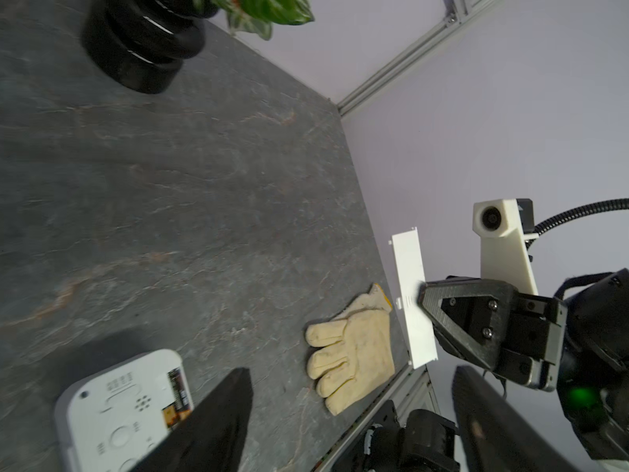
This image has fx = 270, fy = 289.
Measured only along the gripper's pointing direction, how far away from the fingertips is the cream work glove located at 352,362 in centimetres? Just the number. 25.9
Estimate how far the cream work glove located at 352,362 sits to the left or right of the gripper tips. I need it in centimetres. right 1.2
